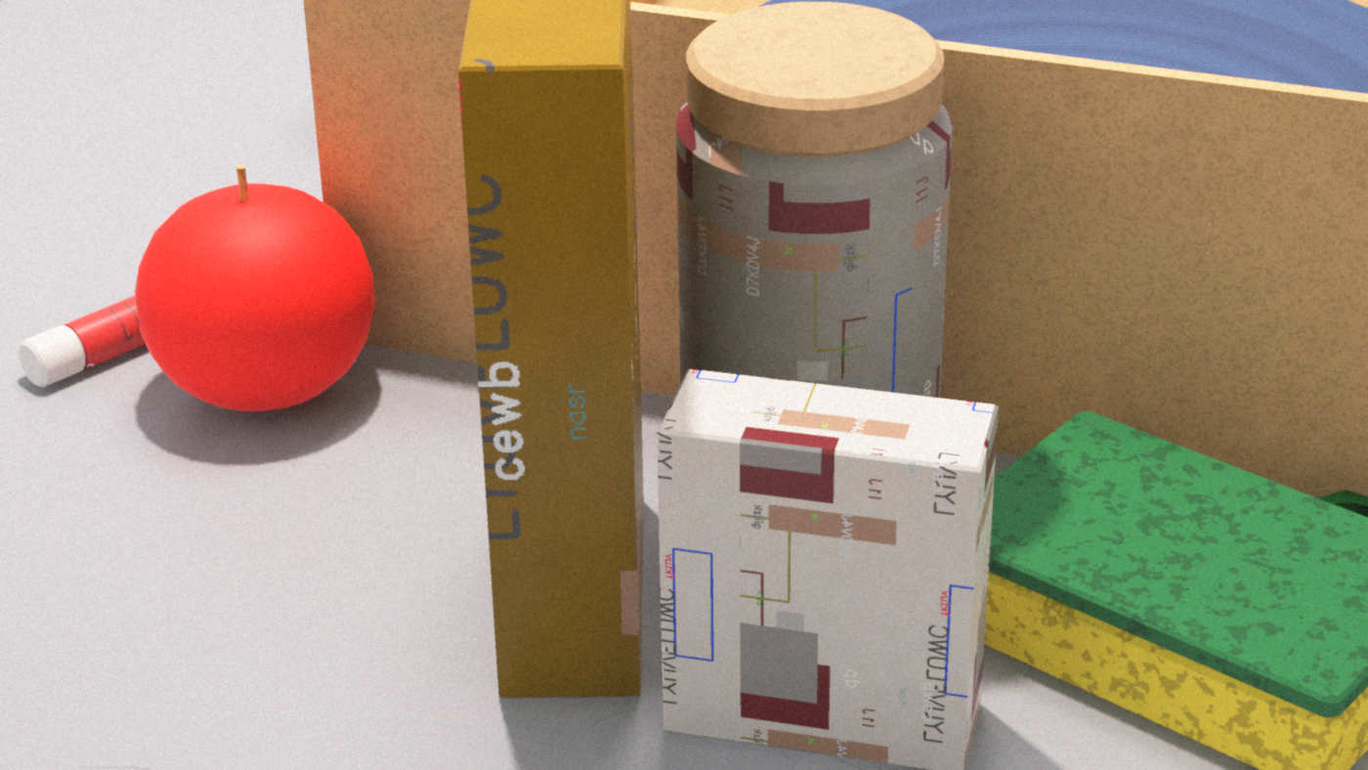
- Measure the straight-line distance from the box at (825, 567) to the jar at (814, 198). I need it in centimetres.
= 9.0
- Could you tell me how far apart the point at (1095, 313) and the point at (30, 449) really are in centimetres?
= 30.1
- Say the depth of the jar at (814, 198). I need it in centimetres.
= 59.9
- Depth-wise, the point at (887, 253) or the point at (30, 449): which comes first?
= point at (887, 253)
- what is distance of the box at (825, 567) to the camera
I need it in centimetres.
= 56.8
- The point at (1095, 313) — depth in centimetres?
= 67.6
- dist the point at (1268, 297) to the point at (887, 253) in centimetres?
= 11.3
